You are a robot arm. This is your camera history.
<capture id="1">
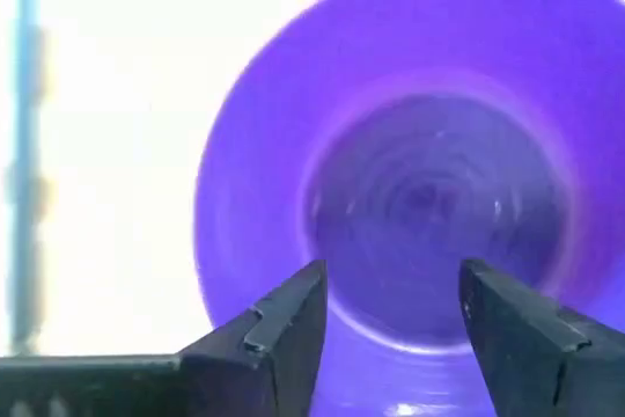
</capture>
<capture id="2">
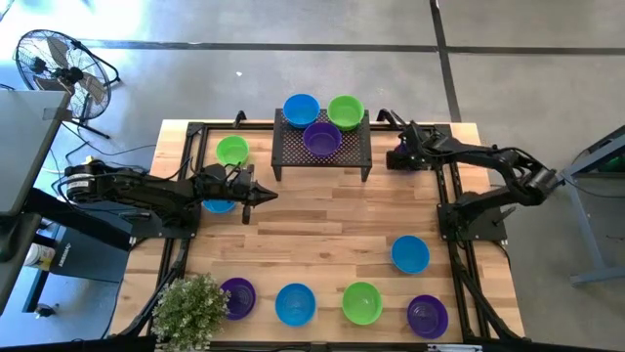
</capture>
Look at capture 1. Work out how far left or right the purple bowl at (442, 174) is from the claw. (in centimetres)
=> 1.7 to the right
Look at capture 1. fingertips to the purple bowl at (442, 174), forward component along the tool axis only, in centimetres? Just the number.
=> 3.2
